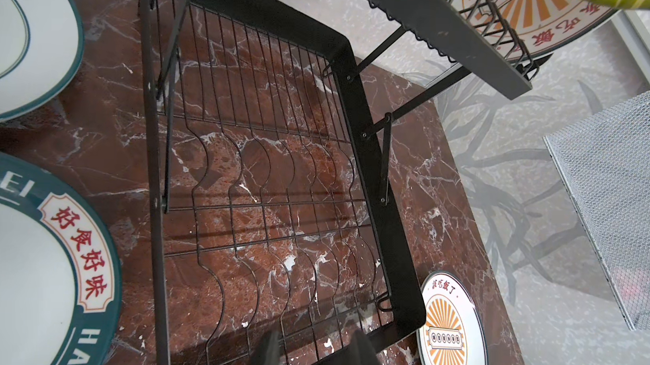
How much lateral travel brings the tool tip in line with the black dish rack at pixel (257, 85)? Left: 85 millimetres
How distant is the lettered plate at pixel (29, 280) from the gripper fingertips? About 217 millimetres
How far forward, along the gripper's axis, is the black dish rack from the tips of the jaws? About 338 millimetres
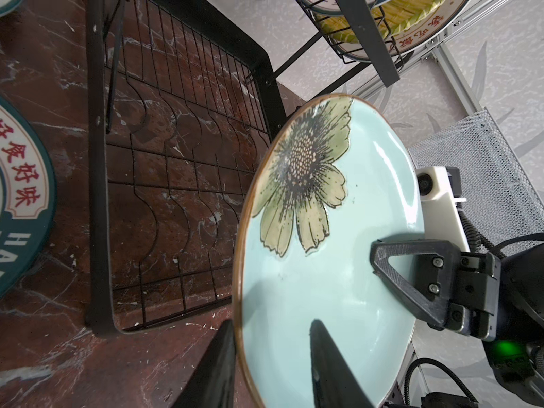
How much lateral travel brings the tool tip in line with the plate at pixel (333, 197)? Right: 39 millimetres
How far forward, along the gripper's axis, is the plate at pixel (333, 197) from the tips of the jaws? About 77 millimetres
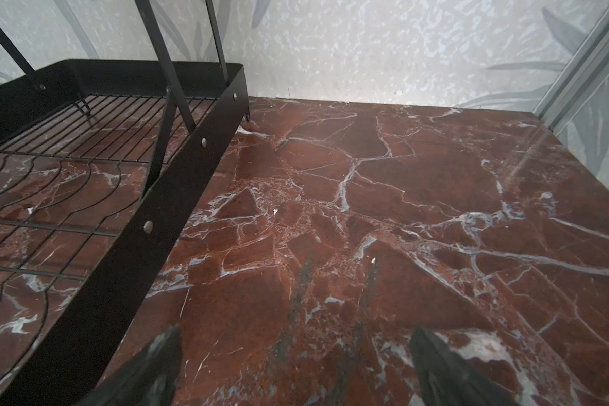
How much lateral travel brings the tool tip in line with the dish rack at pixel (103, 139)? Left: 280 millimetres
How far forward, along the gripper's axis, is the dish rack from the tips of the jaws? About 272 millimetres
